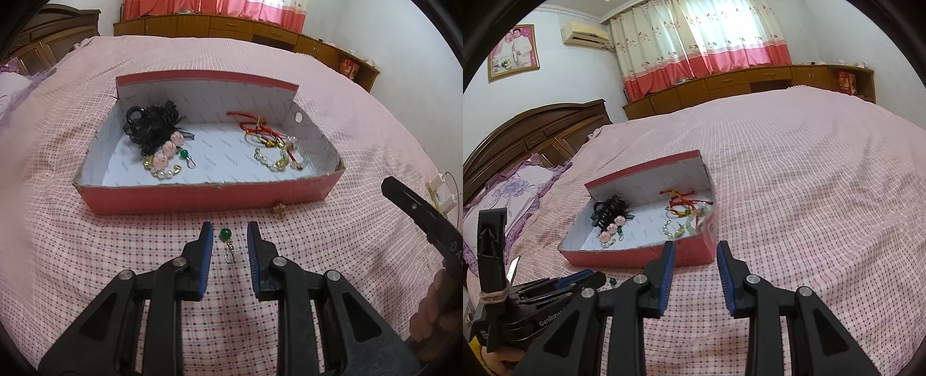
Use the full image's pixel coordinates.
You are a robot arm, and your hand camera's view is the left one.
true distance the spot at x=94, y=131 to the black hair clip at x=153, y=126: 122 mm.
true distance the spot at x=122, y=173 to the red box at x=202, y=197: 113 mm.
true distance the spot at x=99, y=237 to the green bead earring at x=185, y=156: 133 mm.
true distance the spot at x=258, y=194 to the spot at x=256, y=236: 57 mm.
